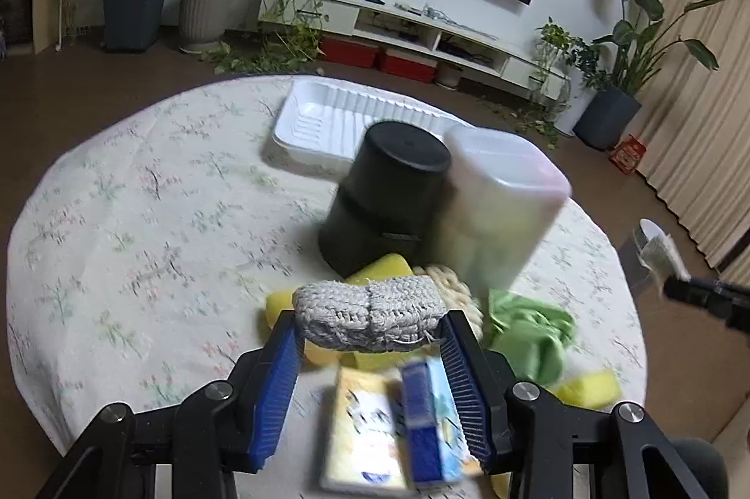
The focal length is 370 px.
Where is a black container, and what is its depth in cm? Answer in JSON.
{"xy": [381, 213], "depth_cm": 26.1}
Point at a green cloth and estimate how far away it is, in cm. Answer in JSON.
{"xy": [533, 334], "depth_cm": 21.8}
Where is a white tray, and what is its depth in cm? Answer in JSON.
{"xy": [325, 119], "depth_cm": 47.7}
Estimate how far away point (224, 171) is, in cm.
34.2
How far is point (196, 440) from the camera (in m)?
0.056
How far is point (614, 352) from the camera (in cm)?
31.6
